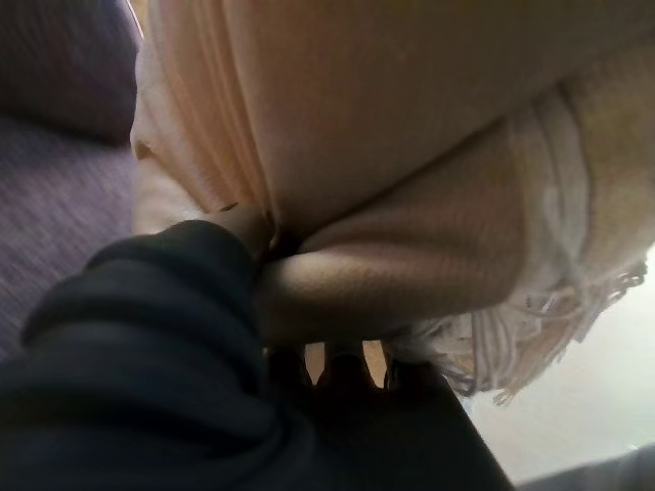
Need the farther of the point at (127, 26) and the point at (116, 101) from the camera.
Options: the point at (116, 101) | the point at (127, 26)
the point at (116, 101)
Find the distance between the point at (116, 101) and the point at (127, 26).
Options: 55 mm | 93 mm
93 mm
